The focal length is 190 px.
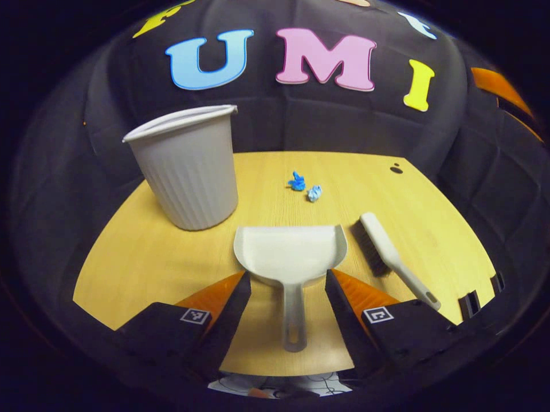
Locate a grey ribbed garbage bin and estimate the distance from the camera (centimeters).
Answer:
(186, 169), 26.7 centimeters

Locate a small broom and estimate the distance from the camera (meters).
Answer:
(385, 249), 0.255 meters

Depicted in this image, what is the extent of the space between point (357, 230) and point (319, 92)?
54.8 cm

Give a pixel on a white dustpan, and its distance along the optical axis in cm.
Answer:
(289, 252), 31.9 cm

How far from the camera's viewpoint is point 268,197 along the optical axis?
0.47 m

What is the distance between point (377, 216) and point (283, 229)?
233mm

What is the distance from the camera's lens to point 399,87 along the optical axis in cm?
43.9

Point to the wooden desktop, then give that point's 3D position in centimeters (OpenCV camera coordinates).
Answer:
(147,263), at (-26.6, 13.3, 29.5)

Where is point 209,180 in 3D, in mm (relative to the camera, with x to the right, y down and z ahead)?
(-117, -52, 311)

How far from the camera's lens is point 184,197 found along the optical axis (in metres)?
0.30

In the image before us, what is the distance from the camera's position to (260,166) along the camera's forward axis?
0.62m

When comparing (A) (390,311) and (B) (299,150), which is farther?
(B) (299,150)

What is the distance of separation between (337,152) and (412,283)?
65.8 cm

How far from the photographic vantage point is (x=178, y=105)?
553mm

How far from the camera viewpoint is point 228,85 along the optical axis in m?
0.51

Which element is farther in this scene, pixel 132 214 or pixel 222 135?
pixel 132 214

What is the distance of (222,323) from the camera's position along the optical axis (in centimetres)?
8.3

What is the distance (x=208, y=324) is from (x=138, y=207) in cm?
53.6

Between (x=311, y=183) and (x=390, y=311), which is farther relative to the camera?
(x=311, y=183)

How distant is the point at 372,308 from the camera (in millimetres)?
81

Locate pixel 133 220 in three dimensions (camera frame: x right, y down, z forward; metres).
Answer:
(-0.397, 0.042, 0.401)
